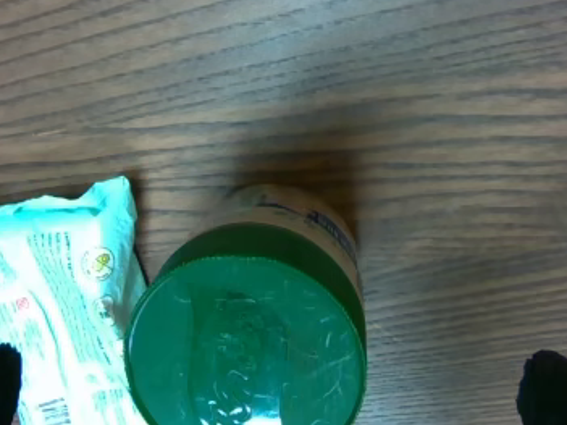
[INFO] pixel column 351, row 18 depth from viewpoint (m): 0.19
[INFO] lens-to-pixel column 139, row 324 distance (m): 0.14
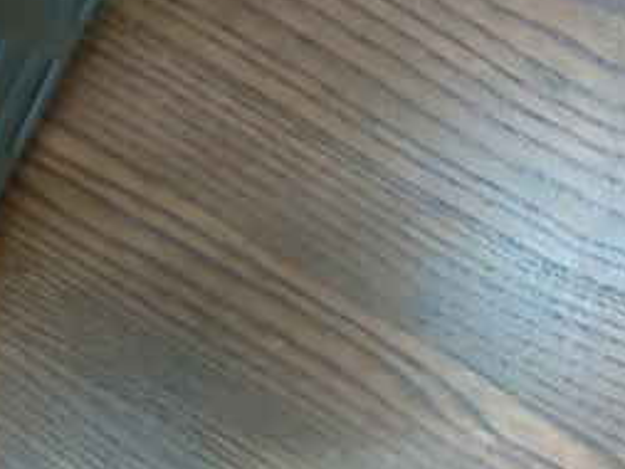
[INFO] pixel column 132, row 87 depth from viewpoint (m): 0.25
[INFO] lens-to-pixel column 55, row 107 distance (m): 0.25
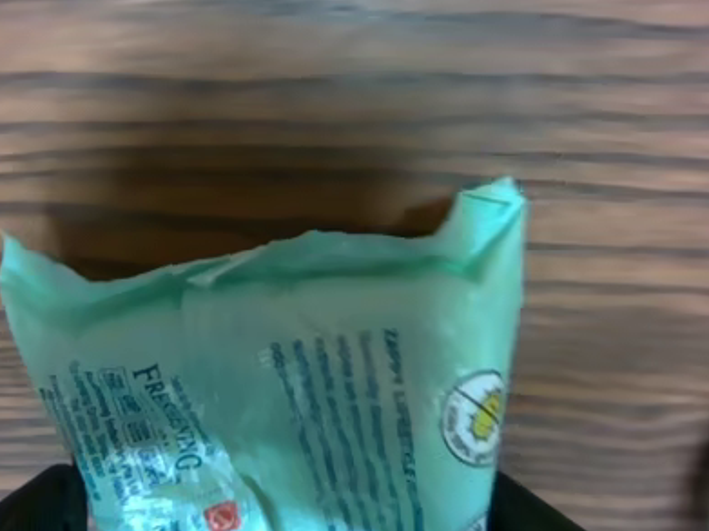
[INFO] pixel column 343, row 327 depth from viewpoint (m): 0.08
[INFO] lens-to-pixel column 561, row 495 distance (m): 0.12
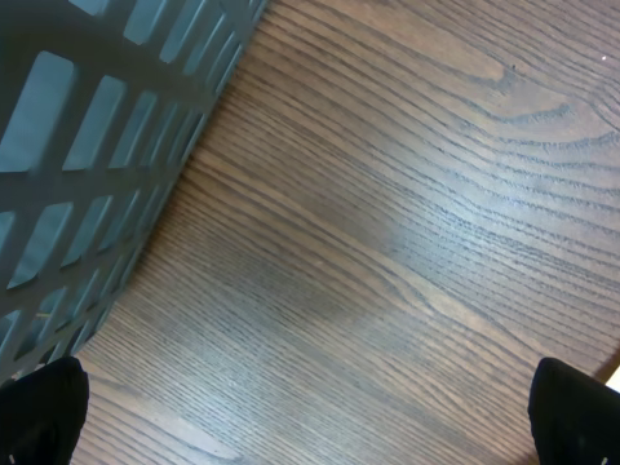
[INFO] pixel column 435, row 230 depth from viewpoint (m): 0.24
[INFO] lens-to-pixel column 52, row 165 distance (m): 0.10
